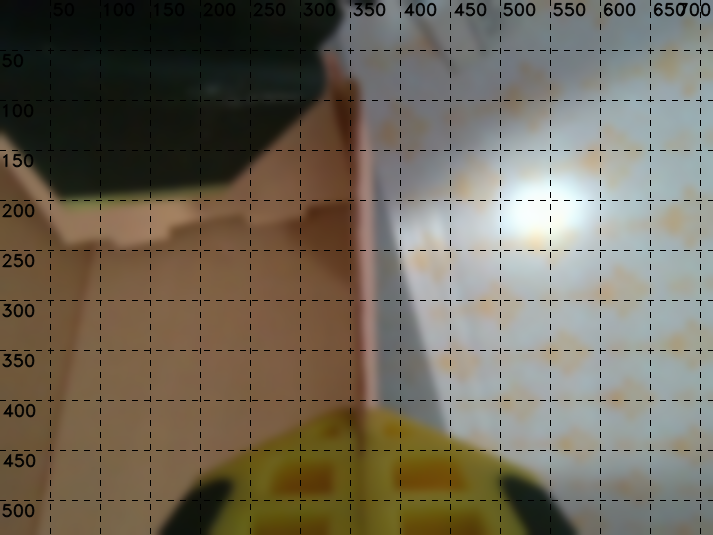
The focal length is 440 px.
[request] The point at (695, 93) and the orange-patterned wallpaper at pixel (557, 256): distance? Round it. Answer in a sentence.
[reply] The distance from the point at (695, 93) to the orange-patterned wallpaper at pixel (557, 256) is 0.18 metres.
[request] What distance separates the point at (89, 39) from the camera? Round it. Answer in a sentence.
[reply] The point at (89, 39) lies at roughly 0.06 metres from the camera.
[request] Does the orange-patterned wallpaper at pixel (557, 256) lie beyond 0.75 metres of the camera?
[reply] no
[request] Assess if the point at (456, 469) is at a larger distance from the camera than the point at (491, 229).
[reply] no
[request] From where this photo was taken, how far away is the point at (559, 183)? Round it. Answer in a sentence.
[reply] From the lens, the point at (559, 183) is about 0.42 metres away.
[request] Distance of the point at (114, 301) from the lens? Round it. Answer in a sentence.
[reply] The point at (114, 301) sits 0.15 metres from the camera.
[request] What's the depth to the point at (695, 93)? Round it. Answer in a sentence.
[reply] The range from the camera to the point at (695, 93) is 0.36 metres.
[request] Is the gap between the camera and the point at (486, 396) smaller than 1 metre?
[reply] yes
